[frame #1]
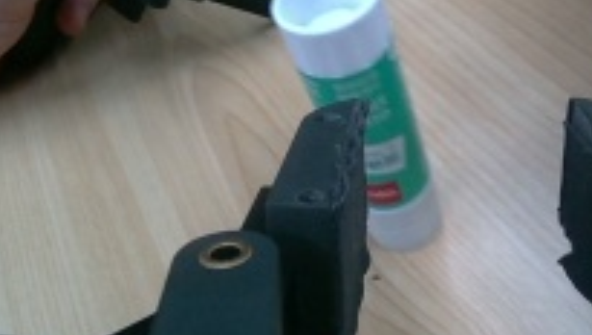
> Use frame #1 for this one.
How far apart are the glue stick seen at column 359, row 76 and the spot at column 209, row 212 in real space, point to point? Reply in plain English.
The spot at column 209, row 212 lies at a distance from the glue stick seen at column 359, row 76 of about 11.5 centimeters.
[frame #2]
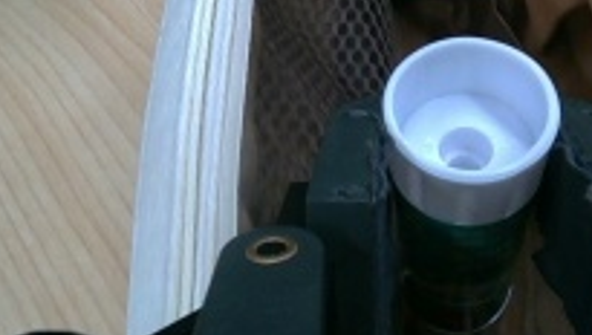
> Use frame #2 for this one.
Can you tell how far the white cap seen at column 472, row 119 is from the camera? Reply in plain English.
Along the camera's viewing axis, the white cap seen at column 472, row 119 is 9.1 centimeters out.
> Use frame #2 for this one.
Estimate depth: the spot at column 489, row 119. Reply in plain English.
From where the picture was taken, the spot at column 489, row 119 is about 9.1 centimeters away.
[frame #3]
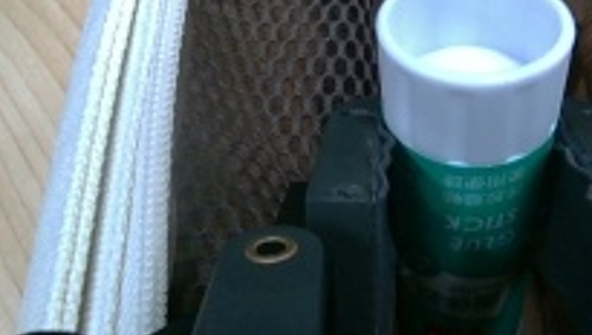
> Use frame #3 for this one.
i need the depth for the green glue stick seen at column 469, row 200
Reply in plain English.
From the lens, the green glue stick seen at column 469, row 200 is about 8.2 centimeters away.
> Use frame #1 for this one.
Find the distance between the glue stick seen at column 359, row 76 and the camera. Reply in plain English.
Looking through the camera, the glue stick seen at column 359, row 76 is about 14.5 centimeters away.
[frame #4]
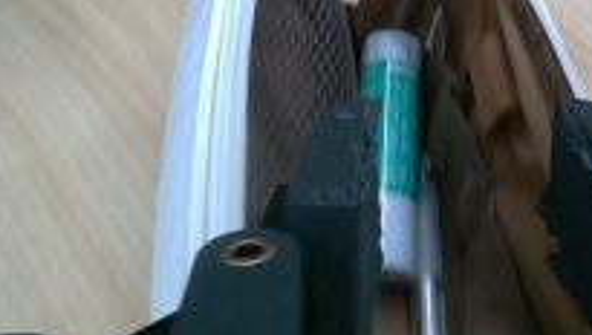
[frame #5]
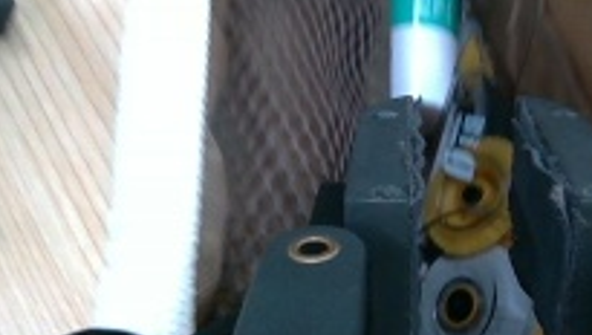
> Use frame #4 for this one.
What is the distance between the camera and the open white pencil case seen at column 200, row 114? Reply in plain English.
The open white pencil case seen at column 200, row 114 appears at a camera distance of 14.9 centimeters.
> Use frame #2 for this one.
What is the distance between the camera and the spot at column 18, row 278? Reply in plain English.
The distance between the camera and the spot at column 18, row 278 comes out to 21.4 centimeters.
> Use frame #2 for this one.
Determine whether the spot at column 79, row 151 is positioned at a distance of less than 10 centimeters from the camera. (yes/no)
no
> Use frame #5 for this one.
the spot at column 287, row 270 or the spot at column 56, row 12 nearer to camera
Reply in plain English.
Between the spot at column 287, row 270 and the spot at column 56, row 12, the one more in the foreground is the spot at column 287, row 270.
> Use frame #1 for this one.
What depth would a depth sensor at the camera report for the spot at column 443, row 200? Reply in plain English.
The scene depth at the spot at column 443, row 200 is 21.1 centimeters.
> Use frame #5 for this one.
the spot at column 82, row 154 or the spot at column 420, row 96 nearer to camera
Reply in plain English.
Of the two, the spot at column 82, row 154 and the spot at column 420, row 96, the one nearest the camera is the spot at column 420, row 96.
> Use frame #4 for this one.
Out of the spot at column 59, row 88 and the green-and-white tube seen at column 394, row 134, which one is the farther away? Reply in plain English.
Of the two, the spot at column 59, row 88 and the green-and-white tube seen at column 394, row 134, the farther is the spot at column 59, row 88.
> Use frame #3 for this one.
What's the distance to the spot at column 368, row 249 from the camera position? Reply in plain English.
The spot at column 368, row 249 sits 7.5 centimeters from the camera.
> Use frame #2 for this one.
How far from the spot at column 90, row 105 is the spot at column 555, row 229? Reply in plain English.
The straight-line distance between the spot at column 555, row 229 and the spot at column 90, row 105 is 19.6 centimeters.
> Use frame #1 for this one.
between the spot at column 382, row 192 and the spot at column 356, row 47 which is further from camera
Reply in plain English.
Of the spot at column 382, row 192 and the spot at column 356, row 47, the camera is farther from the spot at column 382, row 192.
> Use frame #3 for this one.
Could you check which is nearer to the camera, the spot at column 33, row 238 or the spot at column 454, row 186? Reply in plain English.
Of the spot at column 33, row 238 and the spot at column 454, row 186, nearest the camera position is the spot at column 454, row 186.
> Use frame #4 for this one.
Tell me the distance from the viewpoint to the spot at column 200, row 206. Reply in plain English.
Seen from the camera, the spot at column 200, row 206 lies at a depth of 11.8 centimeters.
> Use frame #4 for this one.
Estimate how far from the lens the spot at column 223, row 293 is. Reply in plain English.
Measured from the camera, the spot at column 223, row 293 is 6.6 centimeters away.
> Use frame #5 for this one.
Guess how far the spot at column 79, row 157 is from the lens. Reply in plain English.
Judging by eye, the spot at column 79, row 157 is 21.9 centimeters from the camera.
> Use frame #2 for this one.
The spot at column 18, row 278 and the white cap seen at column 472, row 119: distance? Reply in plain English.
Measured point to point, the spot at column 18, row 278 and the white cap seen at column 472, row 119 are 16.9 centimeters apart.
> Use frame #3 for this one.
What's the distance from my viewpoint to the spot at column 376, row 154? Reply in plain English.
Relative to the camera, the spot at column 376, row 154 sits at a depth of 8.3 centimeters.
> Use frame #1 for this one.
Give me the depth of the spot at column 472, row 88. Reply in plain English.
Measured from the camera, the spot at column 472, row 88 is 23.6 centimeters away.
